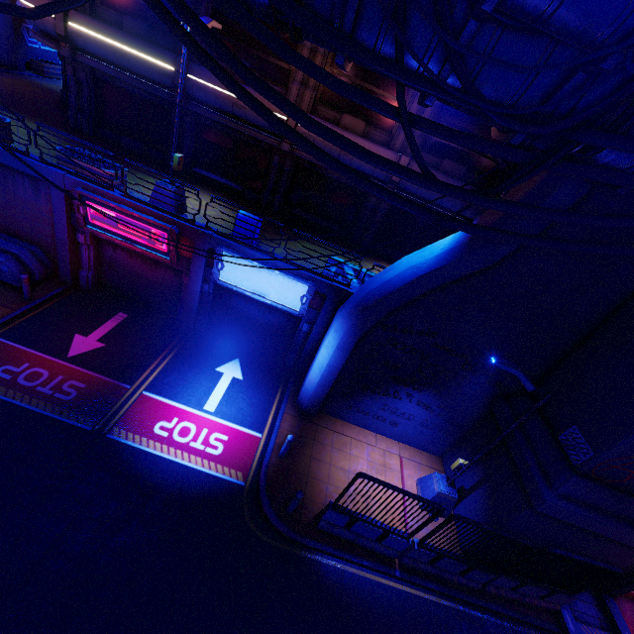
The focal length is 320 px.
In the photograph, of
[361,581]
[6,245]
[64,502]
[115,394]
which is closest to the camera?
[64,502]

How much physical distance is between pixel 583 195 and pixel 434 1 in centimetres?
573

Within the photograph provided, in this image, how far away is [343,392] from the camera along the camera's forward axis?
1197 centimetres

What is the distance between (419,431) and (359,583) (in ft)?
18.1

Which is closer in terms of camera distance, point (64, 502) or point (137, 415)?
point (64, 502)

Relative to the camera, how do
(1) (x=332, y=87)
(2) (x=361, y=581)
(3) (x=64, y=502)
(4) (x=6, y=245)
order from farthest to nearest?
(4) (x=6, y=245)
(2) (x=361, y=581)
(3) (x=64, y=502)
(1) (x=332, y=87)

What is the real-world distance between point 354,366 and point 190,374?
623 cm

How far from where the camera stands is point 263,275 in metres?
11.5

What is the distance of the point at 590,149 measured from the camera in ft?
16.1

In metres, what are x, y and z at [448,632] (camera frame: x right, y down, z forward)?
(3.52, 8.47, 8.51)

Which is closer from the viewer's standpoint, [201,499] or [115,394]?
[201,499]

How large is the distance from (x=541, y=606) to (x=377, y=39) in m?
14.9

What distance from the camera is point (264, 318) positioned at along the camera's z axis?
13.8m

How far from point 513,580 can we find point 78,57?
25080 mm

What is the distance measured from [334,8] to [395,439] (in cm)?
1288

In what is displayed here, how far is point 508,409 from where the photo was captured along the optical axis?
10367mm

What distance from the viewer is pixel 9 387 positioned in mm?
9461

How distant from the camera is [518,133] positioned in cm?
491

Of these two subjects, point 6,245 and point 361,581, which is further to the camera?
point 6,245

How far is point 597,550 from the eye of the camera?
29.6 ft

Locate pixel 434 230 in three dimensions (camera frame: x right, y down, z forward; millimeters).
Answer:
(6006, -4435, 16219)

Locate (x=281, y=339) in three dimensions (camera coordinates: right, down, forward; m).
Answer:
(-1.58, 1.00, 14.24)

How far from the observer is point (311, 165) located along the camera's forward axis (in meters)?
15.4
